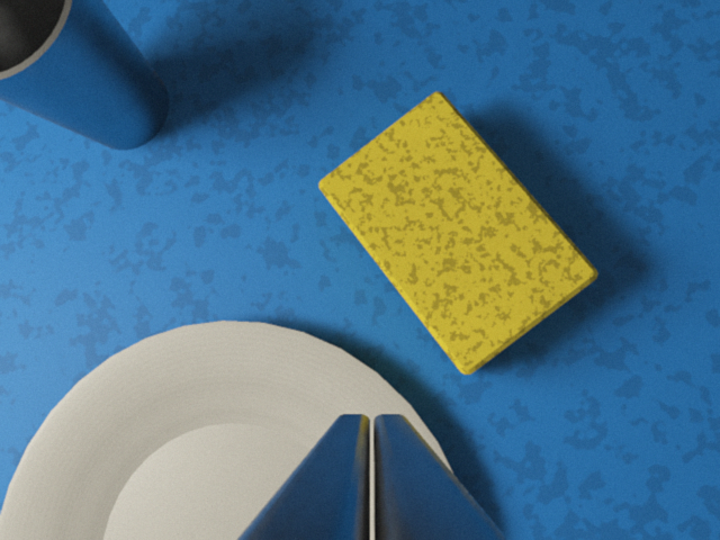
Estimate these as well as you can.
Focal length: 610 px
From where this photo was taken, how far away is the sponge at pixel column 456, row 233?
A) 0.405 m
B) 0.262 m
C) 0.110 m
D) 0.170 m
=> B) 0.262 m
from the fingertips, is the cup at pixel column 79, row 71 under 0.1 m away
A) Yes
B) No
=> B) No
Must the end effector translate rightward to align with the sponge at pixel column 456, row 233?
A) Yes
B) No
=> A) Yes
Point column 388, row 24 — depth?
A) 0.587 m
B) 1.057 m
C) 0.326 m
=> C) 0.326 m
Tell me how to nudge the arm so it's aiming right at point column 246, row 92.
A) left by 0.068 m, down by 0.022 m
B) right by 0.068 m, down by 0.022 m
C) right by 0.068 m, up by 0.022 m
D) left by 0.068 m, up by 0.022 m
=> D) left by 0.068 m, up by 0.022 m
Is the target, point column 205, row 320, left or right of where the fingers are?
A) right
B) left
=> B) left
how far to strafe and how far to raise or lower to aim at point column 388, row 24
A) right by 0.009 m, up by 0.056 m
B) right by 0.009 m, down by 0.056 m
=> A) right by 0.009 m, up by 0.056 m
